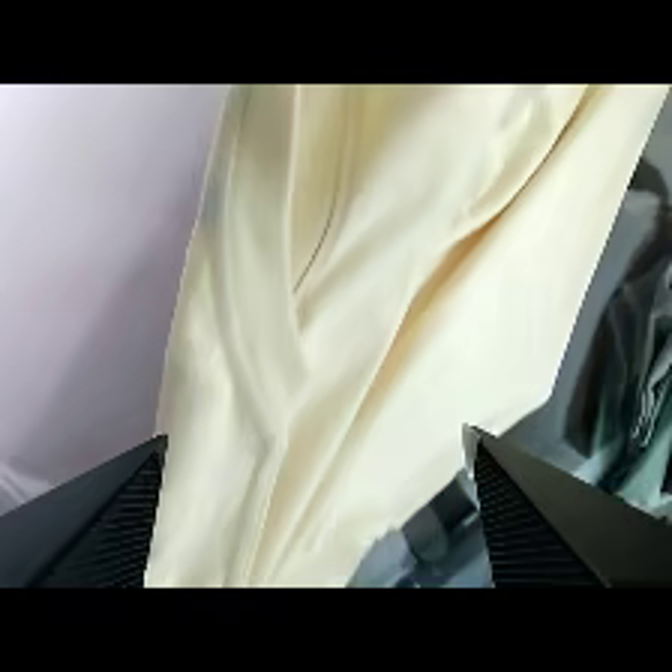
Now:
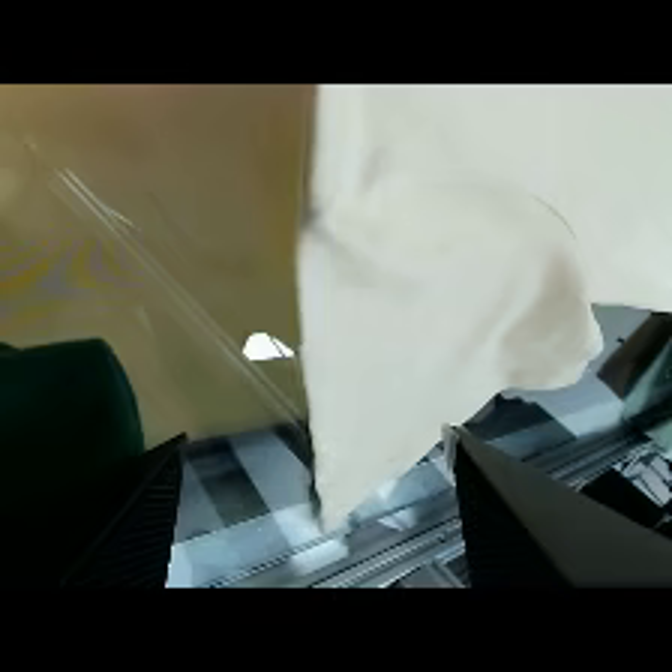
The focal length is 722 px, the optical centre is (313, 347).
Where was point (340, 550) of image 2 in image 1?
out of view
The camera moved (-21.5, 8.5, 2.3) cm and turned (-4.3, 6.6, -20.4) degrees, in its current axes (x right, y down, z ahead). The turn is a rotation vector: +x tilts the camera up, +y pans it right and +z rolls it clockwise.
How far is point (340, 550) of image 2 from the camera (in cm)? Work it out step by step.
Match in image 1: out of view, so can't triangulate
Depth ~ 43.2 cm
